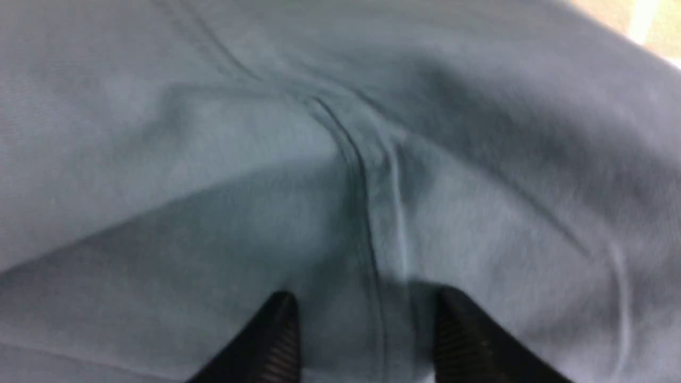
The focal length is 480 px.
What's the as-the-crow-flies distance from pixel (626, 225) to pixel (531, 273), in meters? about 0.026 m
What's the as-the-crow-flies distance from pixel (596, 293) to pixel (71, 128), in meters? about 0.132 m
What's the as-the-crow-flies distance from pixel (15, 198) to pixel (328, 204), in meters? about 0.071 m
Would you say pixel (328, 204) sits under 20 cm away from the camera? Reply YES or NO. YES
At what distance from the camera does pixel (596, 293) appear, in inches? about 4.8 in
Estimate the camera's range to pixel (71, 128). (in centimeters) about 10.9 cm
